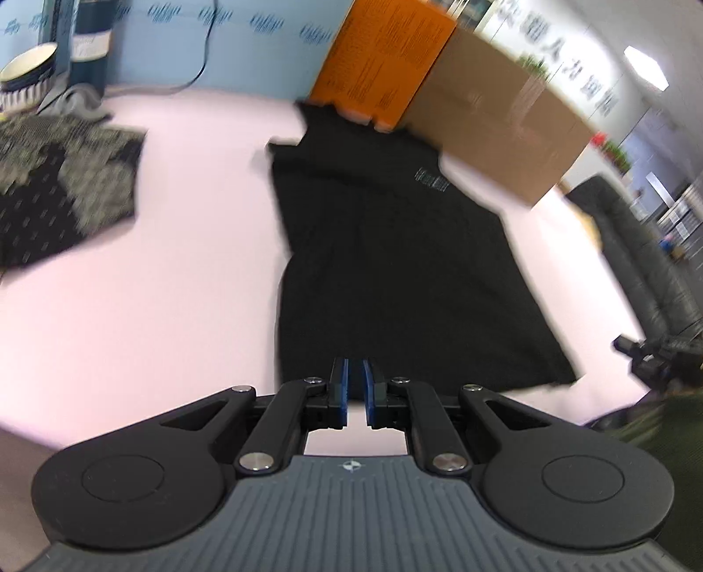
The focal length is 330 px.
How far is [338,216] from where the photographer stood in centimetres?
37.3

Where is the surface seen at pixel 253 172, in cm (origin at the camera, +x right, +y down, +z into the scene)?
(-11.8, -14.0, 36.6)

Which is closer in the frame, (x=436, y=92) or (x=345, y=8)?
(x=345, y=8)

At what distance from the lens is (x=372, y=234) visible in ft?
1.252

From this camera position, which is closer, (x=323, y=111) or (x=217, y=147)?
(x=217, y=147)

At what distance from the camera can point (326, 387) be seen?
10.7 cm

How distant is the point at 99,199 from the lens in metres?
0.230

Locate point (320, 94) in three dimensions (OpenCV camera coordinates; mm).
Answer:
(-61, -383, 565)

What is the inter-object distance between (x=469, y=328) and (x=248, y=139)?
37.5 cm

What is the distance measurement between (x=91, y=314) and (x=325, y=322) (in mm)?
200

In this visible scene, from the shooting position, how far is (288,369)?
24.3 cm

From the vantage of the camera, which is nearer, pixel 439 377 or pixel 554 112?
pixel 439 377

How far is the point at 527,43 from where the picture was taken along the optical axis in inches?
108.83

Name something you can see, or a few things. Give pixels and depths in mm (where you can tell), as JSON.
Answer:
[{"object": "brown cardboard box", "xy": [496, 115], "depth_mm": 573}, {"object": "orange box", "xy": [382, 61], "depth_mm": 512}, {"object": "patterned dark garment", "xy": [57, 185]}, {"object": "pink table", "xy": [131, 308], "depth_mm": 214}, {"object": "blue panel", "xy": [197, 39], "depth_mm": 364}, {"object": "bowl", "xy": [26, 74]}]

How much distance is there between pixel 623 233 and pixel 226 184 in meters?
2.067

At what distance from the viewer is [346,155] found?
461 millimetres

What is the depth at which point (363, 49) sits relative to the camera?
49.5 cm

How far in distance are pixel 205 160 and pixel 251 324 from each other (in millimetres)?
224
